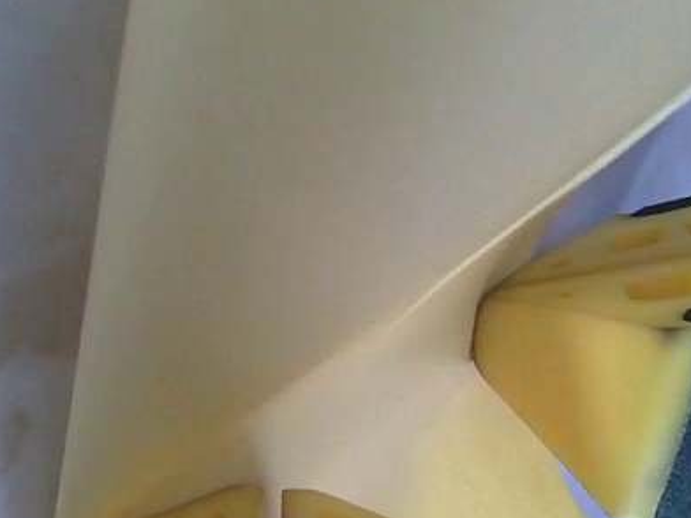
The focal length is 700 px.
Comparing pixel (4, 265) and pixel (670, 360), the smaller distance from the camera belongs to pixel (4, 265).
The depth of pixel (260, 150) is 3.0 inches.
The distance from the camera to pixel (499, 340) minus the distance to pixel (111, 78) comes out to 2.5 inches.
In terms of distance to the camera, between pixel (358, 411) and pixel (92, 303) the larger belongs to pixel (358, 411).
Taking depth into account, pixel (4, 265) and pixel (499, 340) are 3.4 inches apart.
The 3D distance between pixel (358, 411) and pixel (670, 360) comes to 1.7 inches.
The distance separating pixel (92, 303) and pixel (111, 78) is roughly 0.9 inches.
